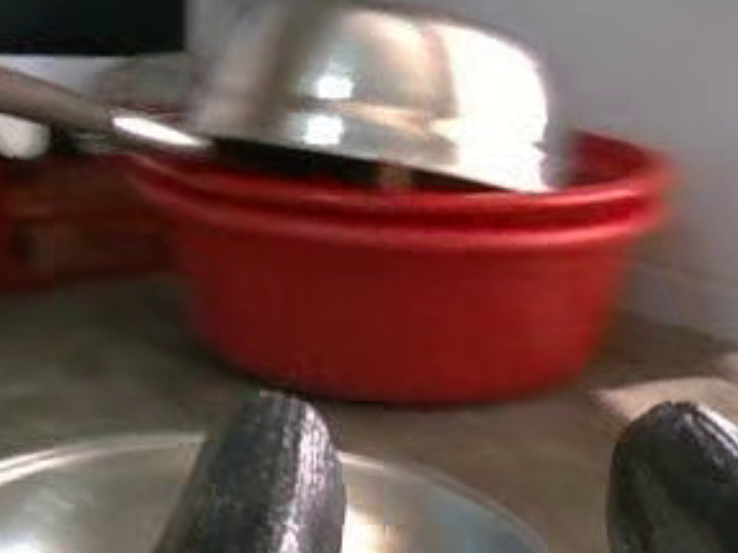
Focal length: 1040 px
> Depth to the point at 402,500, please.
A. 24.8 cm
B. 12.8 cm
A.
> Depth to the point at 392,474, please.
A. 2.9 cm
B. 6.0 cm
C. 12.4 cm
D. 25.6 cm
D.
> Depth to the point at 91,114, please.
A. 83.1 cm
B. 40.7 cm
B.
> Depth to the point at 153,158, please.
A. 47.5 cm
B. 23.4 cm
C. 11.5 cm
A.
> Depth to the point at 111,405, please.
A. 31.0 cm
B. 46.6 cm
B.
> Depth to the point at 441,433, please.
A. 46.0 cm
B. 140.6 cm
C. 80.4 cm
A.
